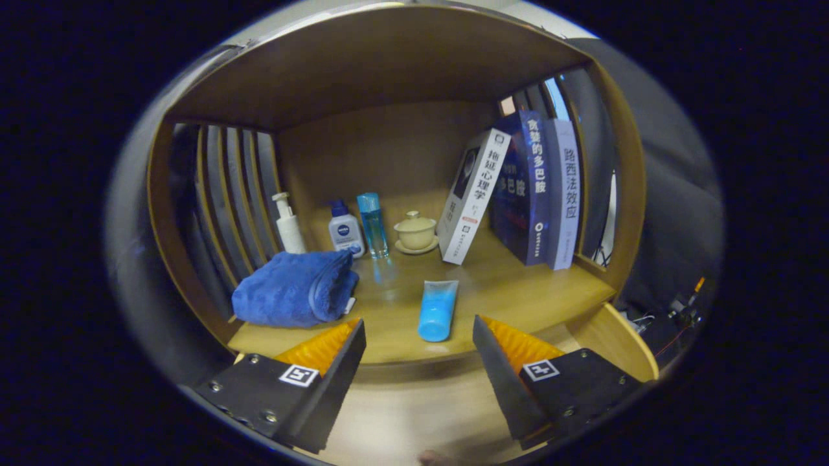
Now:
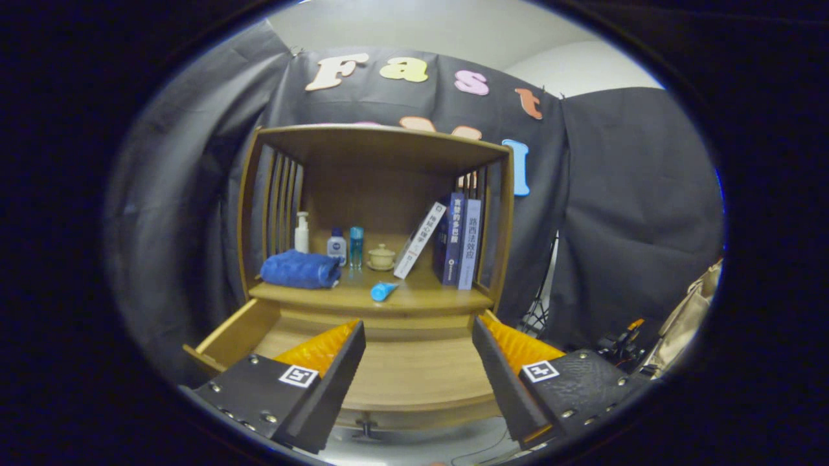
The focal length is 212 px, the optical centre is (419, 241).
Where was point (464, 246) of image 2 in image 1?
[562, 199]
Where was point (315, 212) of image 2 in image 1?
[303, 186]
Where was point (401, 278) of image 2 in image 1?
[458, 264]
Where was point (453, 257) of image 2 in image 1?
[541, 219]
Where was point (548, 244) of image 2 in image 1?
[609, 185]
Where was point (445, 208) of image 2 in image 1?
[511, 137]
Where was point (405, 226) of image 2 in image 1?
[440, 177]
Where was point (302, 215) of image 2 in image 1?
[279, 198]
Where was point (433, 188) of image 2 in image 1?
[471, 117]
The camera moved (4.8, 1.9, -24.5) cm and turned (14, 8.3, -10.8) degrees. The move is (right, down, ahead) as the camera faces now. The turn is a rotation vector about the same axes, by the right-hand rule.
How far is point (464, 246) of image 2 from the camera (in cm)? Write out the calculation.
Match in image 1: (562, 199)
Lens distortion: too large to triangulate
Depth by eye ≈ 50.3 cm
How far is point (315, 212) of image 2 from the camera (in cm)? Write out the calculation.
Match in image 1: (303, 186)
Lens distortion: too large to triangulate
Depth by eye ≈ 65.4 cm
